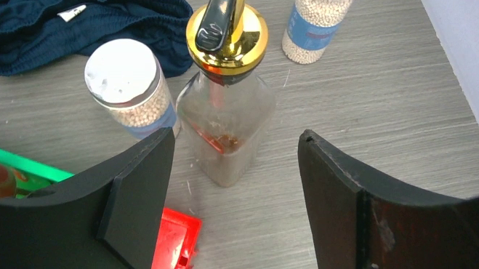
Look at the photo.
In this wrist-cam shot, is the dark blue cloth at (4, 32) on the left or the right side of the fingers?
left
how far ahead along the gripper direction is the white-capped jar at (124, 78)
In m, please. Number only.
0.087
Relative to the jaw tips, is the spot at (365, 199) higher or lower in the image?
lower
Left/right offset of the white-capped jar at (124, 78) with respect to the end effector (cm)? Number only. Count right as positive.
-8.6
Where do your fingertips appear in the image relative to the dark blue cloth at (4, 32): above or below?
below
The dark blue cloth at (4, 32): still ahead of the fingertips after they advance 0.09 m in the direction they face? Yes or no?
yes
